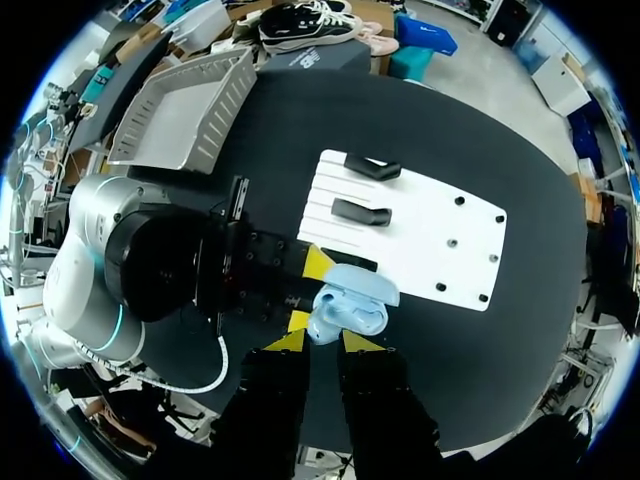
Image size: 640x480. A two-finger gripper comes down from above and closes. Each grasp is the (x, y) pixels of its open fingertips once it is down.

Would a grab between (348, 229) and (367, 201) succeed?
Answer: Yes

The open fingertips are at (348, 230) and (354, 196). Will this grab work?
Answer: Yes

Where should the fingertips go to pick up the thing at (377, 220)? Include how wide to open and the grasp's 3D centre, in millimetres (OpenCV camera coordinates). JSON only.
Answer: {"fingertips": [[355, 231], [363, 199]], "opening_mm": 42, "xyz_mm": [43, -44, 254]}

